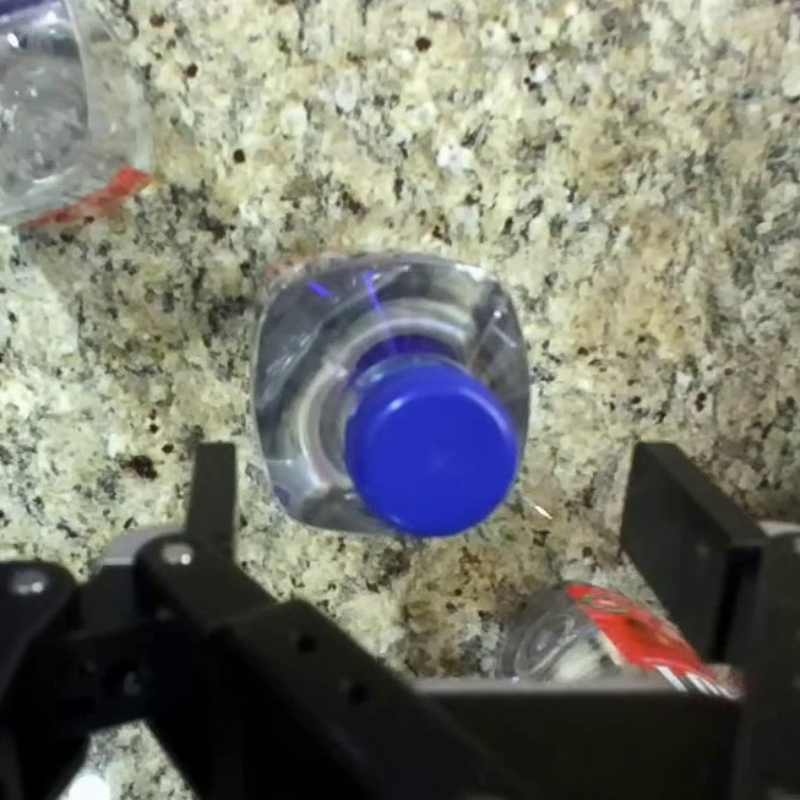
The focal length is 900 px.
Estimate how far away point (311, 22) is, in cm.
31.3
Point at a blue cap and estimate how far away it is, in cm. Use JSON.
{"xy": [429, 447], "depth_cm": 15.3}
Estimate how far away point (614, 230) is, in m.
0.328
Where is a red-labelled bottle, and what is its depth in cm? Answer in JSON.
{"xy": [625, 632], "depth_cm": 30.0}
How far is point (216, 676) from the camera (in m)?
0.099
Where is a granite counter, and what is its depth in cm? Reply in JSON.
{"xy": [173, 368], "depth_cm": 33.5}
